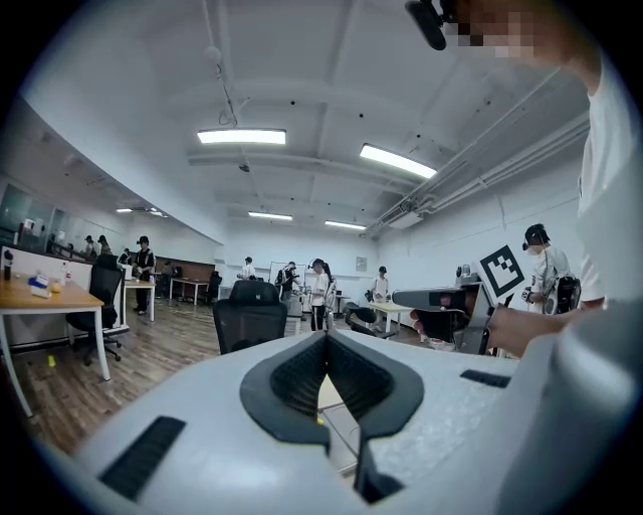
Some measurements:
Point [206, 198] and point [205, 161] differ in depth, and the closer of them is point [205, 161].
Seen from the camera, point [254, 124] lies at a depth of 2.03 meters.
Behind point [300, 134], at a greater camera distance, sits point [266, 225], by 2.89 meters.
